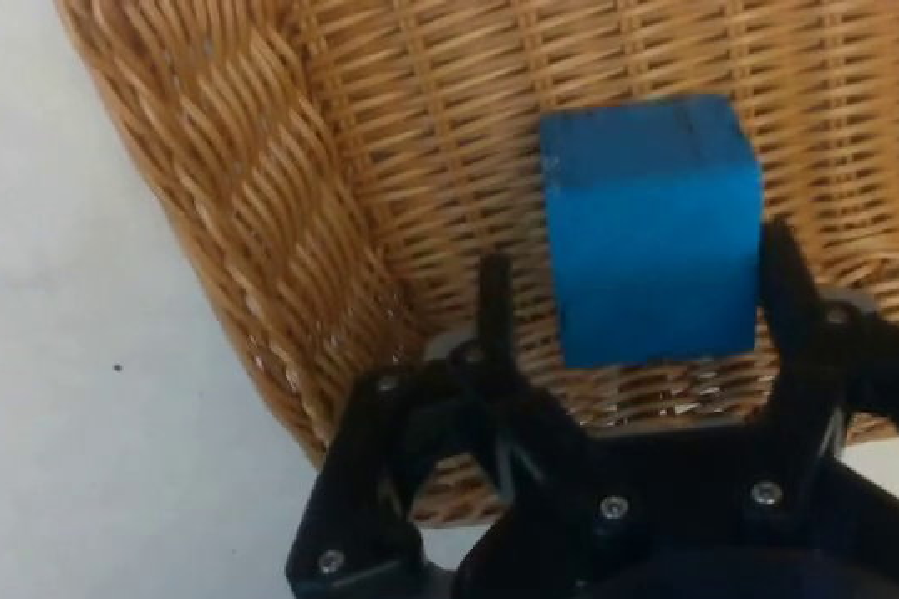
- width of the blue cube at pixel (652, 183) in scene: 4.9 centimetres.
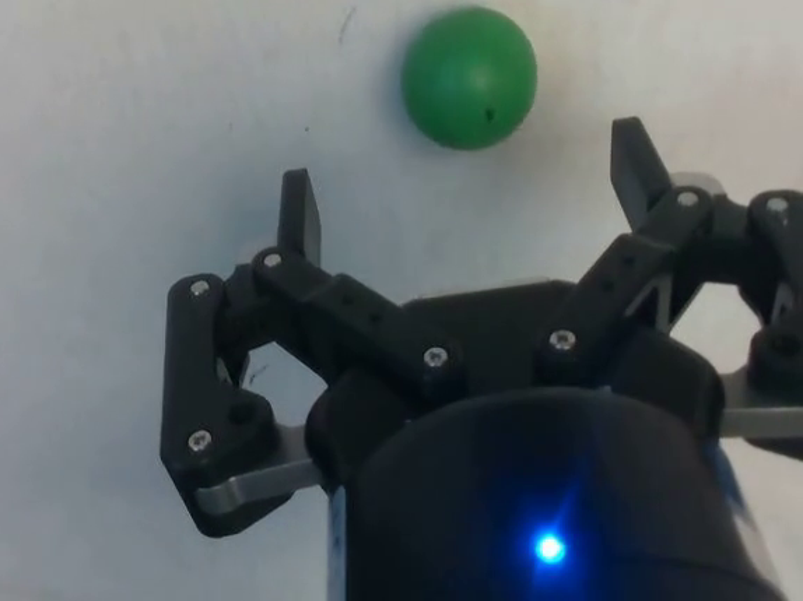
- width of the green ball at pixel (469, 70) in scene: 4.2 centimetres.
